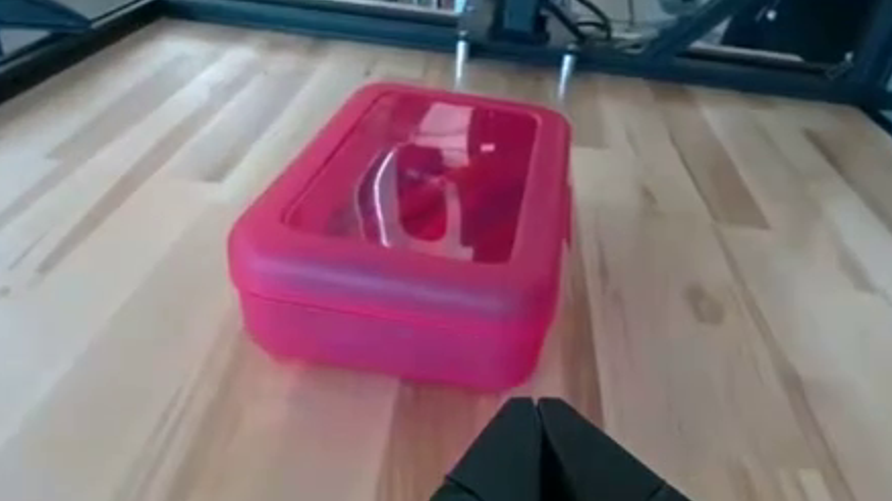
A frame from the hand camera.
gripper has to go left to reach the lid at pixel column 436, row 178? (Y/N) Y.
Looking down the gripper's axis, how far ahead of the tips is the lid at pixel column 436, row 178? 298 millimeters.
